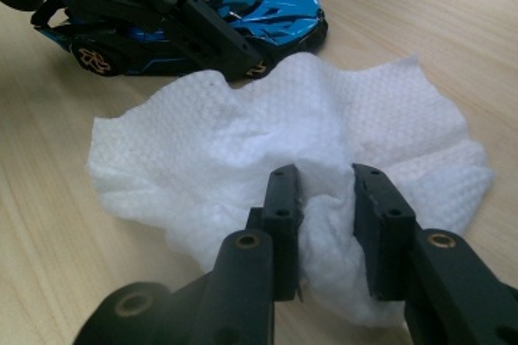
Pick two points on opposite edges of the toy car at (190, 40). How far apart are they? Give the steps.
Real span ≈ 14.3 cm
Edges: (53, 40), (323, 40)
Span in the image = 323 − 53 = 270 px
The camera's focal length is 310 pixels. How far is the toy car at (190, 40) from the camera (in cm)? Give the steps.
Depth = focal length × real span / span in the image = 310 × 14.3 / 270 = 16.4 cm
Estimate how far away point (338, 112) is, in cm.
11.5
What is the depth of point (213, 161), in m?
0.099
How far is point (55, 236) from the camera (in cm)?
12.6
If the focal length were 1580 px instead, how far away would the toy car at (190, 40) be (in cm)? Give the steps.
Depth = focal length × real span / span in the image = 1580 × 14.3 / 270 = 83.7 cm
